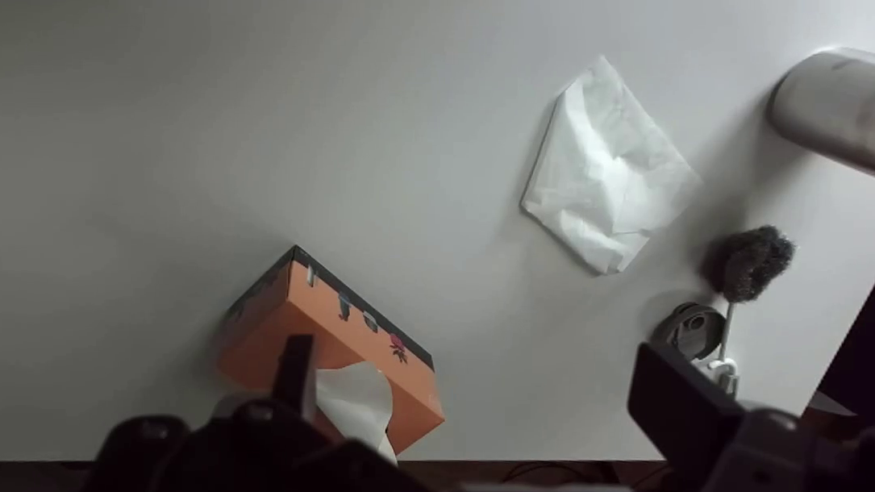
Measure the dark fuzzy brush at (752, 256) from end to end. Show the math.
Actual size ~ 9.2 cm
Edges: (718, 291), (778, 230)
Size in pixels = sqrt((778 - 718)**2 + (291 - 230)**2) = 86 px
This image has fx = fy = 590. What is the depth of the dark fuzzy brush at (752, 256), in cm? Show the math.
Depth = focal length * actual size / size in pixels = 590 * 9.2 / 86 = 63.1 cm
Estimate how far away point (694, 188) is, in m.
0.658
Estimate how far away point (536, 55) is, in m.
0.574
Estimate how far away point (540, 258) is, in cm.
69.9
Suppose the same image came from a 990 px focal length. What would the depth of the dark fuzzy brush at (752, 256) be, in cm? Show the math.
Depth = focal length * actual size / size in pixels = 990 * 9.2 / 86 = 105.9 cm
